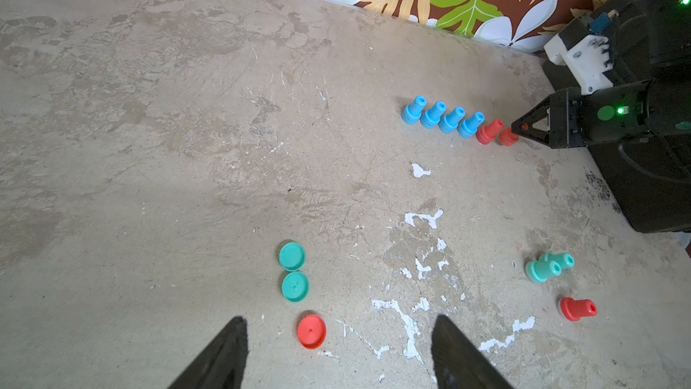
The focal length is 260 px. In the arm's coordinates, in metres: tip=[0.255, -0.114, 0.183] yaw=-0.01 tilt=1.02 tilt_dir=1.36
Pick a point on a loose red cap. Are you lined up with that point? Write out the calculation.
Loose red cap: pixel (311, 331)
Spot straight below the gripper: (283, 339)
Offset right in the picture ≈ 0.024 m
Offset up in the picture ≈ 0.005 m
Picture right, in the arm's axes = (cos(yaw), sin(yaw)) = (cos(-0.01), sin(-0.01)) = (1.000, -0.010)
Picture up, in the arm's axes = (-sin(yaw), cos(yaw)) = (0.010, 1.000)
Move = offset right × picture right + offset up × picture up = 0.024 × (1.000, -0.010) + 0.005 × (0.010, 1.000) = (0.024, 0.005) m
Target = tip + move = (0.255, -0.114) + (0.024, 0.005) = (0.279, -0.109) m
Length of the move = √(0.024² + 0.005²) = 0.025 m
Lined up (within 0.02 m)? 0.025 ≥ 0.02, so no
